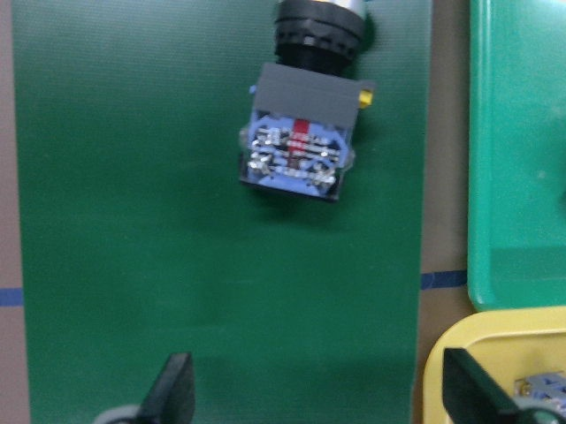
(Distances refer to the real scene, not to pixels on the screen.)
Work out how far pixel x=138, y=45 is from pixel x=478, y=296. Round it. 20 centimetres.
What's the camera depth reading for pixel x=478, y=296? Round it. 22 centimetres.
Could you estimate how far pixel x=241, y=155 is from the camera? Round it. 15 centimetres.
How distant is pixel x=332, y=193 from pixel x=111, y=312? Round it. 9 centimetres.
